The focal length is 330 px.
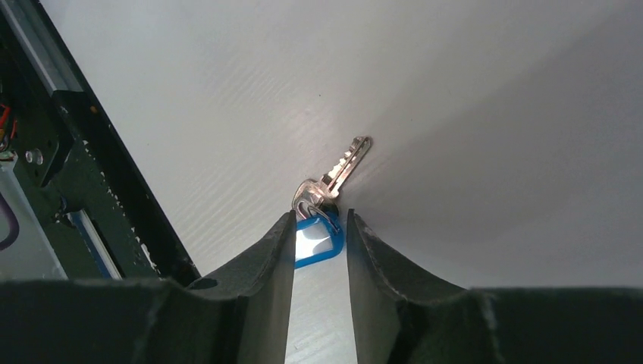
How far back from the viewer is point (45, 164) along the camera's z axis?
10.42 inches

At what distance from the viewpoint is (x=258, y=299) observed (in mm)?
61

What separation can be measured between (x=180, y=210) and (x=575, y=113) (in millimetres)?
209

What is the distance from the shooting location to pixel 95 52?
22.5cm

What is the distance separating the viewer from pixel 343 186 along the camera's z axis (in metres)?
0.153

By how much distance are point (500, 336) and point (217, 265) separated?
0.640 ft

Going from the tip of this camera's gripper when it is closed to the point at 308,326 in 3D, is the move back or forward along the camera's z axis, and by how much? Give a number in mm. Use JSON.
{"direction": "forward", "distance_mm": 27}

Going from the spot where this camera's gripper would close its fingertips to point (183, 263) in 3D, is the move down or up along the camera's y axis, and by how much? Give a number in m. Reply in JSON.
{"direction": "down", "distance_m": 0.043}

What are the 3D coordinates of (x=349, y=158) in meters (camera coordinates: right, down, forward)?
(0.012, -0.010, 0.148)

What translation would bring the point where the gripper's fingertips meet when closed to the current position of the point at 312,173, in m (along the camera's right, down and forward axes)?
(-0.004, -0.021, 0.010)

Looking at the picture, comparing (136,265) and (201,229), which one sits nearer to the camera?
(201,229)

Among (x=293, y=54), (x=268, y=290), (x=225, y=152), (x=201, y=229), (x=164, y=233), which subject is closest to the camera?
(x=268, y=290)

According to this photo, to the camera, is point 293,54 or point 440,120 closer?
point 440,120

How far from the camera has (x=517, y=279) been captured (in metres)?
0.124

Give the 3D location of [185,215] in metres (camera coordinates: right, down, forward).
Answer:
(-0.089, 0.022, 0.209)

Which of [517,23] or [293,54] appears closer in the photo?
[517,23]

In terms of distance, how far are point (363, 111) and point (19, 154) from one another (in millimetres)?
317

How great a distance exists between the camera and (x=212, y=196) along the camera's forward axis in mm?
194

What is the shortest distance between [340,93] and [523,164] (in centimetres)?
7.8

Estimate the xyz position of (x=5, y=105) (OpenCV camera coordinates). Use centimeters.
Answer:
(-26.6, -6.4, 27.1)

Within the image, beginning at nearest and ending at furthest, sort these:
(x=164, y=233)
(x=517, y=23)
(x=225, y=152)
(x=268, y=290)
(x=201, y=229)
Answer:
(x=268, y=290) < (x=517, y=23) < (x=225, y=152) < (x=201, y=229) < (x=164, y=233)

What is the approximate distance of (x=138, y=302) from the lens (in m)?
0.032

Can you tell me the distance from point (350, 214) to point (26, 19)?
0.323m

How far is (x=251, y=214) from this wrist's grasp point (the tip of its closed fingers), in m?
0.051

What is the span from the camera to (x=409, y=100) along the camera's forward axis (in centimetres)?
13.2

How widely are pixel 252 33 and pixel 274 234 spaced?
0.346ft

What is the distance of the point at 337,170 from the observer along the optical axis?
0.498ft
